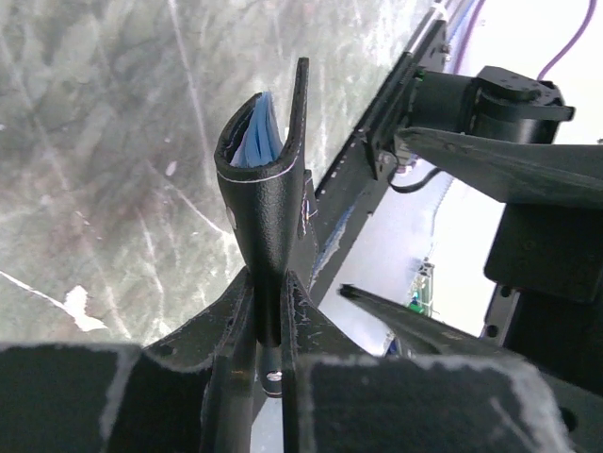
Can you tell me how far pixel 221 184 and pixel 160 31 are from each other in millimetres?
119

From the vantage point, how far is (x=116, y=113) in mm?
176

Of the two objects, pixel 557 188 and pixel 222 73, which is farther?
pixel 222 73

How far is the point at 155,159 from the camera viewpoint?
20.2 centimetres

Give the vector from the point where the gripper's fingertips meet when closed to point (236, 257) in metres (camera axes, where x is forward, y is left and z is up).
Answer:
(0.139, 0.036, -0.003)

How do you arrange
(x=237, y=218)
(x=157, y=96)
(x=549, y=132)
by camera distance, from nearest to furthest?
(x=237, y=218), (x=157, y=96), (x=549, y=132)

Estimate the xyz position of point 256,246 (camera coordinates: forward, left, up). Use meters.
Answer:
(0.111, 0.012, -0.006)

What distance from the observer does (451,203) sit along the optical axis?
31.63 inches

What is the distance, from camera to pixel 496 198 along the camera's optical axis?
0.625 feet

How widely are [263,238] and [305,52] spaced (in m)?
0.21

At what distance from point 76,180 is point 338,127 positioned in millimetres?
235

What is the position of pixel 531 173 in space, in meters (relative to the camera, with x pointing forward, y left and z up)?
(0.149, -0.083, 0.019)

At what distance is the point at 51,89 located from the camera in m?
0.15

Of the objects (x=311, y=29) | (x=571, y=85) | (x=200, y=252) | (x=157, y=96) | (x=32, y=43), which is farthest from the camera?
(x=571, y=85)

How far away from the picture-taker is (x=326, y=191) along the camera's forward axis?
0.37 m

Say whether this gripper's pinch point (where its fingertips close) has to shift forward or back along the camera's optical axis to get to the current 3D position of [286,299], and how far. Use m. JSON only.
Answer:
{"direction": "back", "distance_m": 0.041}

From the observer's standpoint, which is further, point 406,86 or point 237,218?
point 406,86

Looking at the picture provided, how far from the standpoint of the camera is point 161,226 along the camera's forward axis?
0.22 m

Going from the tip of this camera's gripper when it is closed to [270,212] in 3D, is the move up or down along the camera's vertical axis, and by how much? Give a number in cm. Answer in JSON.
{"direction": "up", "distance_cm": 2.2}

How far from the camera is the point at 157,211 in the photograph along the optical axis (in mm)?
214

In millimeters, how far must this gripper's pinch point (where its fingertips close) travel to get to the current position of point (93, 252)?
96

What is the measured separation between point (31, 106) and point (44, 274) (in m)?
0.07

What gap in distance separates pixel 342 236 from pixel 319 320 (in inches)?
13.15

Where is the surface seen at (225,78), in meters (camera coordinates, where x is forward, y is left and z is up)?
(0.225, 0.042, 0.082)

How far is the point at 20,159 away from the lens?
149mm

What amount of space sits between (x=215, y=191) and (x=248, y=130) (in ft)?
0.47
